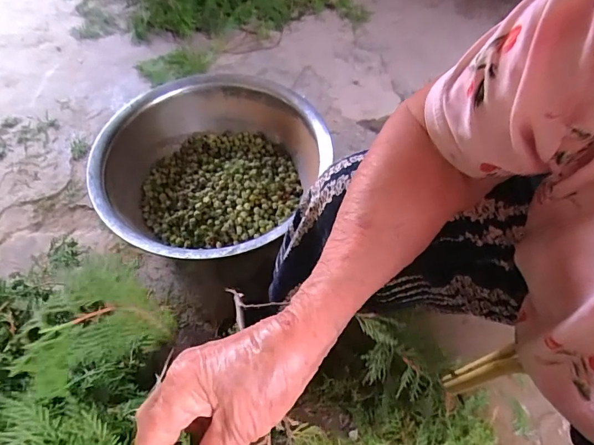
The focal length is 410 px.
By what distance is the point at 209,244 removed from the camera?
2.612 ft

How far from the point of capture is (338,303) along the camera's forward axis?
0.254 m

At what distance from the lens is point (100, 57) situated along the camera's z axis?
3.709 ft

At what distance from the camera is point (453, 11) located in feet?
4.338

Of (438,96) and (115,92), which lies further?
(115,92)

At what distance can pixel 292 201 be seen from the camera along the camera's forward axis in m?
0.846

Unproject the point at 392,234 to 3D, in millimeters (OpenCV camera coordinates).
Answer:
(66, 9, 285)

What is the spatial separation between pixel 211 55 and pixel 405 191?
997 mm

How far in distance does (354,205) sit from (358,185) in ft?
0.060

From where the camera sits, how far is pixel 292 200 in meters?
0.853

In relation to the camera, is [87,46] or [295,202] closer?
[295,202]

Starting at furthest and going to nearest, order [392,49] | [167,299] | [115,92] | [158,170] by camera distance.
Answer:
[392,49] → [115,92] → [158,170] → [167,299]

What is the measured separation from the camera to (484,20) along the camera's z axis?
4.288ft

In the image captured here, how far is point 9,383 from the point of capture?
46.8cm

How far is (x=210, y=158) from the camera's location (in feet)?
2.965

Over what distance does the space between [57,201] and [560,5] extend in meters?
0.940

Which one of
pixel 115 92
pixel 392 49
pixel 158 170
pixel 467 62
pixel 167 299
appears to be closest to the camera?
pixel 467 62

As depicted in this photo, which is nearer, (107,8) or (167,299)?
(167,299)

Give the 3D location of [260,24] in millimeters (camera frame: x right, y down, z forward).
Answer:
(-109, -587, 1214)

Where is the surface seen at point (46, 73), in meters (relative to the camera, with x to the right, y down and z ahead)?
(-0.673, -0.401, 1.100)

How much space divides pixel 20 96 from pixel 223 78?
22.34 inches

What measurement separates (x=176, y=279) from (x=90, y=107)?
1.783 feet

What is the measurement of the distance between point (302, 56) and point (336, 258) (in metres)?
1.014
